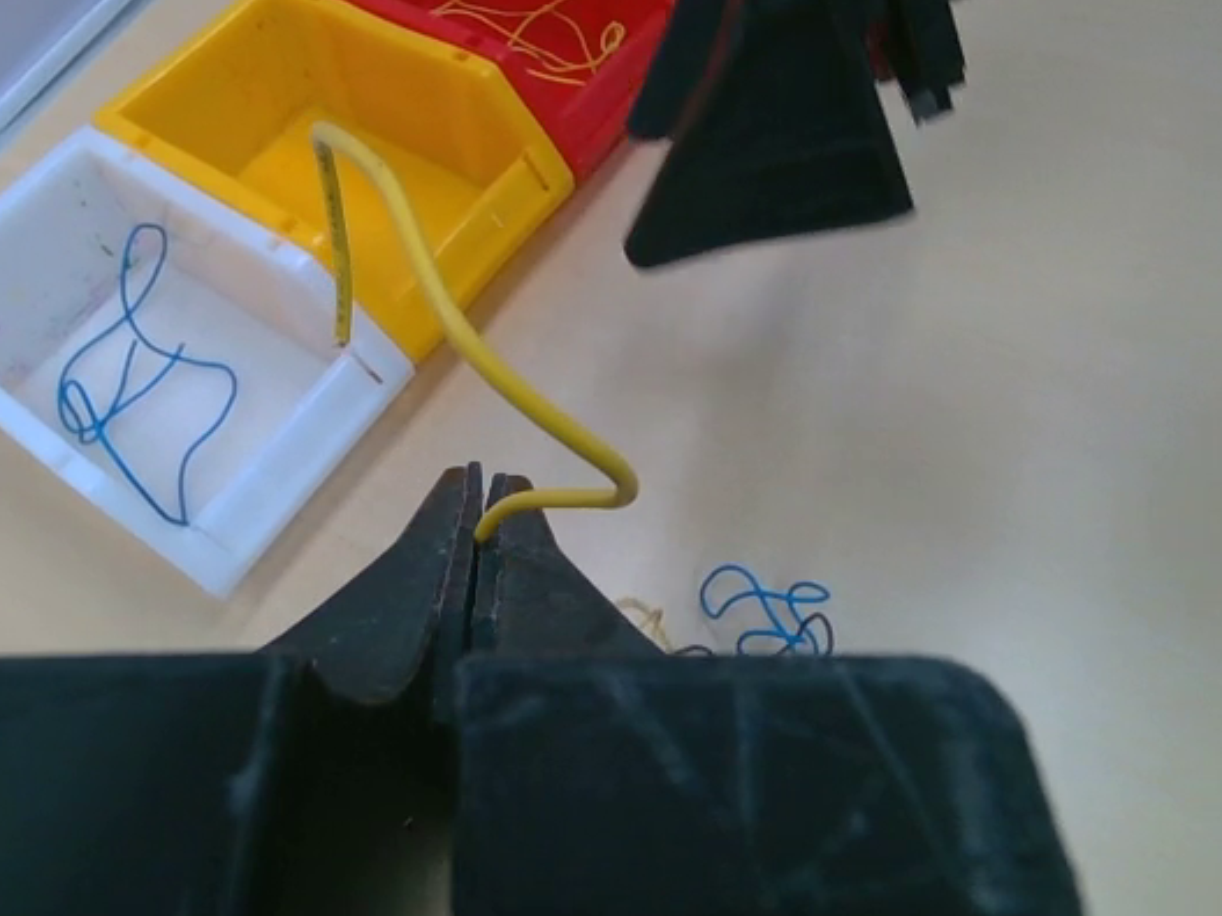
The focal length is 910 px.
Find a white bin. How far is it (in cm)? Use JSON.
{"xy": [19, 288], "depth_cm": 38.7}
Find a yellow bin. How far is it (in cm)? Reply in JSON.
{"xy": [293, 56], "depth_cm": 45.8}
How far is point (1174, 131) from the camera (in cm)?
44.2
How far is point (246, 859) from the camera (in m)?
0.034
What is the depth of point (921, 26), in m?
0.222
